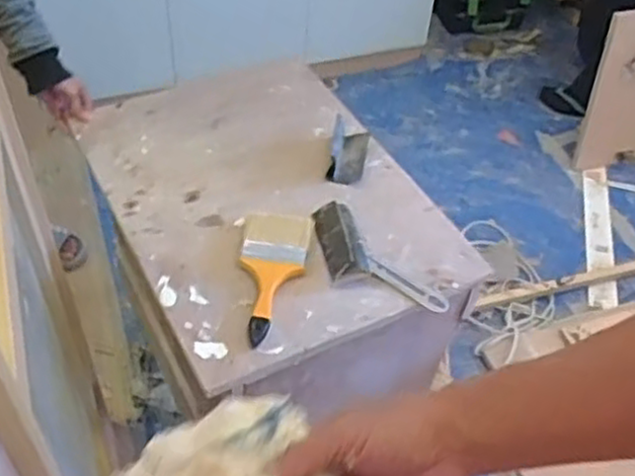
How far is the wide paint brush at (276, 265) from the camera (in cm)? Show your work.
Opposite edges: (275, 214), (255, 348)
True span across the line of sight: about 18.1 cm
Apparent span = sqrt((275 - 255)^2 + (348 - 214)^2) = 135 px
Focal length: about 730 px
Depth = focal length * true span / apparent span = 730 * 18.1 / 135 = 97.9 cm
